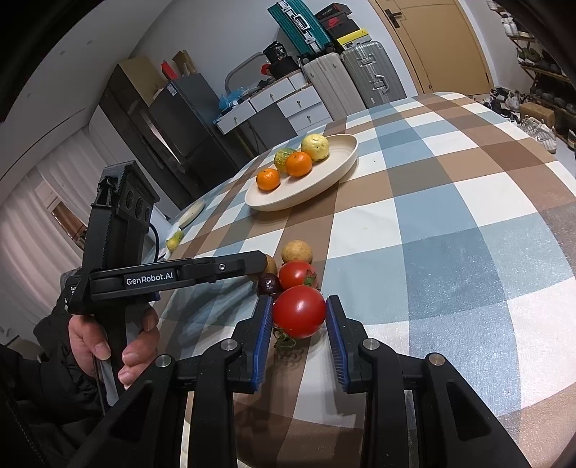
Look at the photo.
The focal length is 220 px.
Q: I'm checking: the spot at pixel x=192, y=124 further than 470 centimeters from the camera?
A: no
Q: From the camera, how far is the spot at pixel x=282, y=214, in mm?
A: about 309 millimeters
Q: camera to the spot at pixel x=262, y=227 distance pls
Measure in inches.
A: about 12.3 inches
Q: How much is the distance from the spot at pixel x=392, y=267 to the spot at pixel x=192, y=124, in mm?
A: about 2562 millimeters
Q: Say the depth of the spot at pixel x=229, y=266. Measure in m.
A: about 0.168 meters
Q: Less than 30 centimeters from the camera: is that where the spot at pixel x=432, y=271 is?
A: yes
